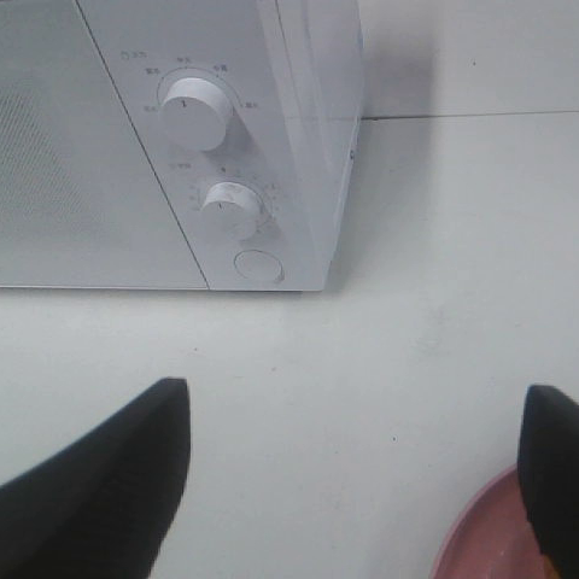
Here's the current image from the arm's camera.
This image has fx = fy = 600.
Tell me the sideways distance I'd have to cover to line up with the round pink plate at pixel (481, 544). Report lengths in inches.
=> Right by 2.7 in.
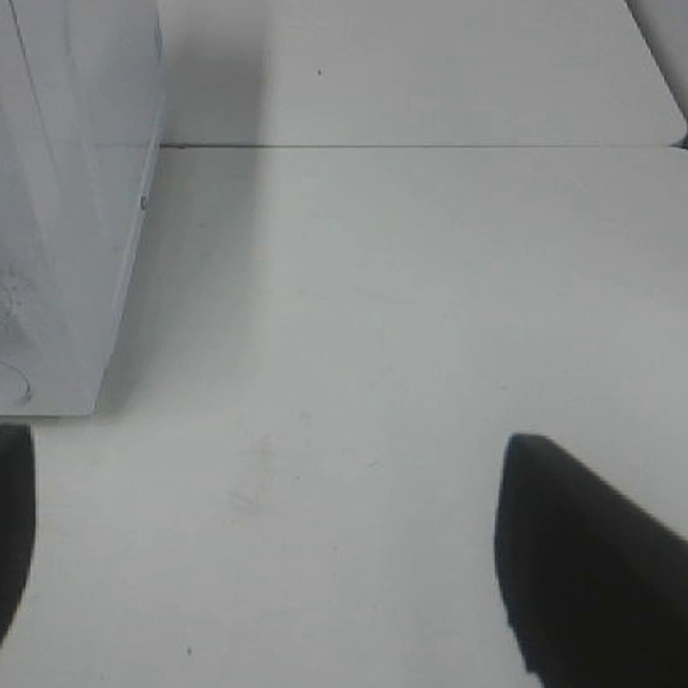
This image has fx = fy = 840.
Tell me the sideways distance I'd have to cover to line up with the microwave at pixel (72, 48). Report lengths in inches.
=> Left by 3.4 in.
